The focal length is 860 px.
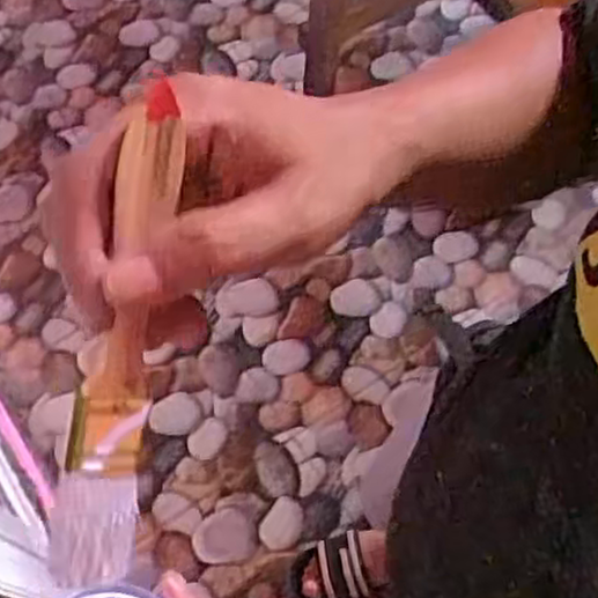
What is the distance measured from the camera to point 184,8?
198.1 cm

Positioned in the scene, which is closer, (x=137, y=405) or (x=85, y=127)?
(x=137, y=405)

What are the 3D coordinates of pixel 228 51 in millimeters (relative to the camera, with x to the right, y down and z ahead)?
(-159, -559, 1921)

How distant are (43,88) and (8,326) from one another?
0.587 meters

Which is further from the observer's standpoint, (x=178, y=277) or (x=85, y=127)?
(x=85, y=127)

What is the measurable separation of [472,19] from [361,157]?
1.871 m

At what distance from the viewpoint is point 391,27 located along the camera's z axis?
6.334ft

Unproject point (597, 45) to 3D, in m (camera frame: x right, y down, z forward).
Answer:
(0.158, -0.134, 0.457)

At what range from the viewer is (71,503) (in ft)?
0.900

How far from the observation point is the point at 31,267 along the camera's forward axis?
66.46 inches

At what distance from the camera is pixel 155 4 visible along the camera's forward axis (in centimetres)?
198.4

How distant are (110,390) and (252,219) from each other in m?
0.070

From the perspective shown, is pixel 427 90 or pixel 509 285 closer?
pixel 427 90

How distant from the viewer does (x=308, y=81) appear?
1.925m

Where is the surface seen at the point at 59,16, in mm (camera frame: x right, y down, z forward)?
(-562, -663, 1983)

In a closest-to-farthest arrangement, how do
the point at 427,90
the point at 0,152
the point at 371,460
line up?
the point at 427,90, the point at 371,460, the point at 0,152

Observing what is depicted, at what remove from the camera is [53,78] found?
6.263 ft

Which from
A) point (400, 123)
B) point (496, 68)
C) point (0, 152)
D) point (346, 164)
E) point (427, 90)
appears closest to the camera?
point (346, 164)

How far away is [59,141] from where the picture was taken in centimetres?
184.8

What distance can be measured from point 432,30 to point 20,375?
1.197 m

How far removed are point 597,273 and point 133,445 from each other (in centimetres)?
18.7

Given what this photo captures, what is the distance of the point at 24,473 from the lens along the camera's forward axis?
1352mm

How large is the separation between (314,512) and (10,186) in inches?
35.88
